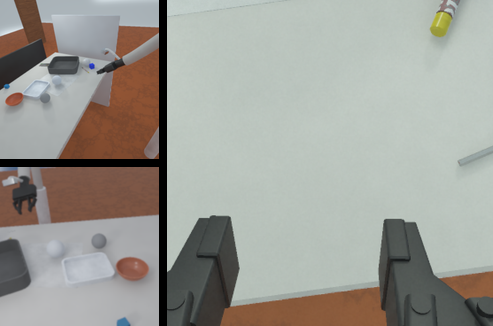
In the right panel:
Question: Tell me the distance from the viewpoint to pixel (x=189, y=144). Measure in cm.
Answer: 23.4 centimeters.

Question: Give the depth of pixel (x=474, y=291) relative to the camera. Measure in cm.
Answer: 81.2 centimeters.

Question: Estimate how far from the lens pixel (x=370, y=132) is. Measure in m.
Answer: 0.210 meters.

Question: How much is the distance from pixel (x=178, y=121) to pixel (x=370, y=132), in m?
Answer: 0.110 meters.

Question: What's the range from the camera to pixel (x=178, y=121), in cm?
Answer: 24.0 centimeters.

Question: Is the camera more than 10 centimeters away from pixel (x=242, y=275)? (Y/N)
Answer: Y.

